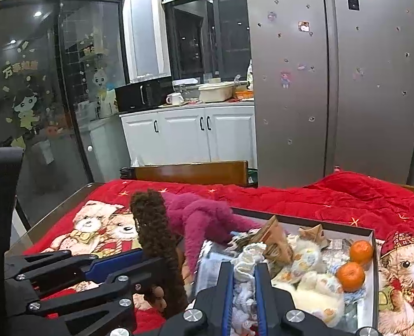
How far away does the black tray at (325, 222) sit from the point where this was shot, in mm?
345 millimetres
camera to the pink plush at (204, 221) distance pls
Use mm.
297 millimetres
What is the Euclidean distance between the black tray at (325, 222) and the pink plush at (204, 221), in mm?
201 millimetres
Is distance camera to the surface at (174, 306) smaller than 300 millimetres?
yes
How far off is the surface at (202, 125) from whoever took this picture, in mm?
1848 millimetres
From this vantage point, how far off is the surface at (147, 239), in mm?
183 millimetres
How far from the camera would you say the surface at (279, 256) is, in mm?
250 millimetres
